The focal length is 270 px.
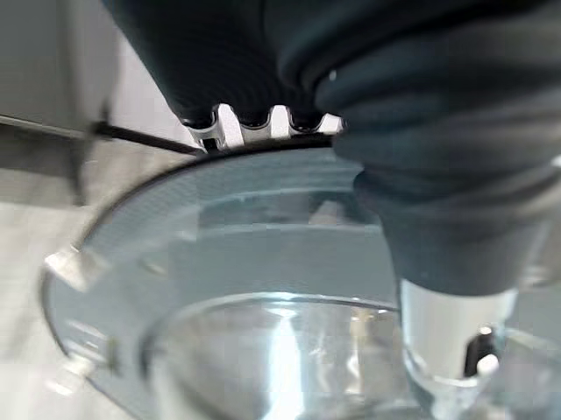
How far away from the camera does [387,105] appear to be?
0.052 meters

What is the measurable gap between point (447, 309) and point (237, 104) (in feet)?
0.261

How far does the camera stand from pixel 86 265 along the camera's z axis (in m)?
0.155

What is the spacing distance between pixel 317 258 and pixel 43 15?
0.590m

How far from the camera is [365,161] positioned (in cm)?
6.2

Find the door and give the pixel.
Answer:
(227, 237)

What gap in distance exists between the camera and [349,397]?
210 millimetres

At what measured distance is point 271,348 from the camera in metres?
0.206

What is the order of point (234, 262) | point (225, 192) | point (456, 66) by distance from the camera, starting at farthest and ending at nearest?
point (234, 262) → point (225, 192) → point (456, 66)

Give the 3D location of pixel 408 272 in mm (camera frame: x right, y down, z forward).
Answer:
(33, 13, 74)

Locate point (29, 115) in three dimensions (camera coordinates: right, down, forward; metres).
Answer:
(-0.472, -0.204, 0.498)

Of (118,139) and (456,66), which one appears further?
(118,139)

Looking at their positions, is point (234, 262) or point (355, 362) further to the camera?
point (355, 362)

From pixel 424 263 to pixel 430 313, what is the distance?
1.7 cm

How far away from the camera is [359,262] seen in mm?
133

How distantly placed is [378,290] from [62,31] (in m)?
0.653

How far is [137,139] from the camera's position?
92.1 cm

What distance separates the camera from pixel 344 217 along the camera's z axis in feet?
0.379
